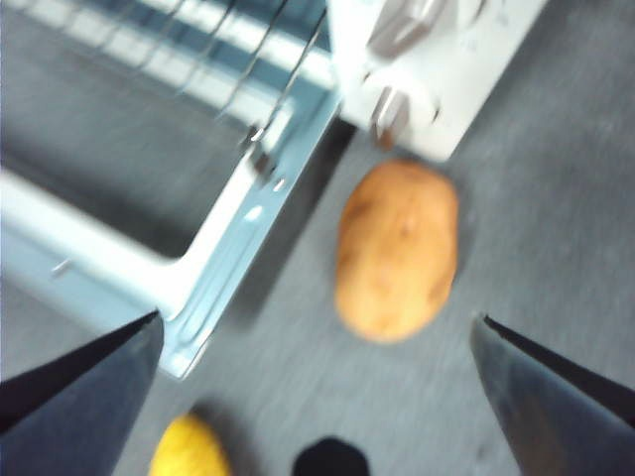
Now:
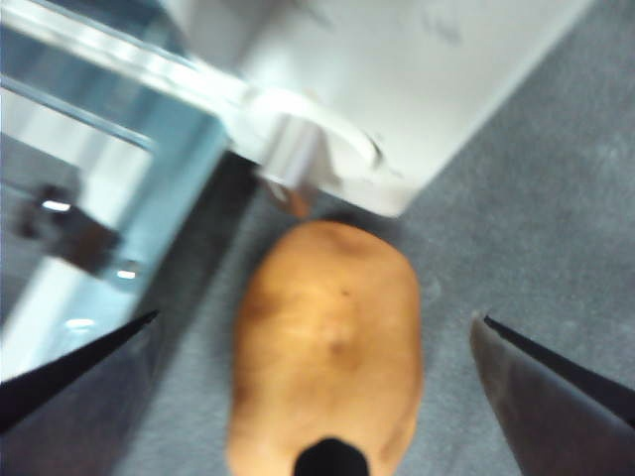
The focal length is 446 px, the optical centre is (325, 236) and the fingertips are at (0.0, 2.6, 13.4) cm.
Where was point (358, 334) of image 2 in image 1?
[418, 224]
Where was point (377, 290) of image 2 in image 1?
[431, 200]
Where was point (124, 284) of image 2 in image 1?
[277, 191]
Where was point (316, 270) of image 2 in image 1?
[393, 186]
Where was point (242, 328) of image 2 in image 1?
[347, 220]
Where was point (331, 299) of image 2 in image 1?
[403, 204]
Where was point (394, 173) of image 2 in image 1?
[446, 125]
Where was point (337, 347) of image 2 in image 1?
[405, 231]
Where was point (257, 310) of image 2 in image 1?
[357, 208]
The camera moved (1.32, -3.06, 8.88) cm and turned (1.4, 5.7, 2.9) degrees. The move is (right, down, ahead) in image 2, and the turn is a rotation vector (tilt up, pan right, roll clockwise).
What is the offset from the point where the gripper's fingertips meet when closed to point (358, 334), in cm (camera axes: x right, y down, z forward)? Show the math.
Match in image 1: (418, 224)
Lens distortion: small
Without the rotation = (418, 224) rotated by (-1.4, -5.7, -2.9) degrees = (372, 232)
Shift in y = 232 - 334 = -102 px
Pixels from centre = 232 - 236 = -4 px
Depth = (focal length * move down - pixels from centre * move ahead) / shift = (446 * (-3.06) - (-4) * 8.88) / (-102) = (-1364.76 - (-35.52)) / (-102) = -1329.24 / (-102) = 13.0 cm
Right of the camera = (x - centre x) * depth / focal length = (358 - 325) * 13.0 / 446 = 1.0 cm
Down from the camera = (y - centre y) * depth / focal length = (334 - 236) * 13.0 / 446 = 2.9 cm
From the fingertips = (right, down, depth) - fingertips = (1.0, 2.9, 13.0) - (0.0, 2.6, 13.4) = (1.0, 0.3, -0.4) cm
Would the fingertips close on that exact spot? yes
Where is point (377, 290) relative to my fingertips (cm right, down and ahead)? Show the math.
Match in image 1: (431, 200)
Lens distortion: small
Without the rotation = (431, 200) rotated by (-1.4, -5.7, -2.9) degrees = (383, 207)
Shift in y = 207 - 290 = -83 px
Pixels from centre = 207 - 236 = -29 px
Depth = (focal length * move down - pixels from centre * move ahead) / shift = (446 * (-3.06) - (-29) * 8.88) / (-83) = (-1364.76 - (-257.52)) / (-83) = -1107.24 / (-83) = 13.3 cm
Right of the camera = (x - centre x) * depth / focal length = (377 - 325) * 13.3 / 446 = 1.6 cm
Down from the camera = (y - centre y) * depth / focal length = (290 - 236) * 13.3 / 446 = 1.6 cm
From the fingertips = (right, down, depth) - fingertips = (1.6, 1.6, 13.3) - (0.0, 2.6, 13.4) = (1.6, -1.0, -0.1) cm
Would the fingertips close on that exact spot? yes
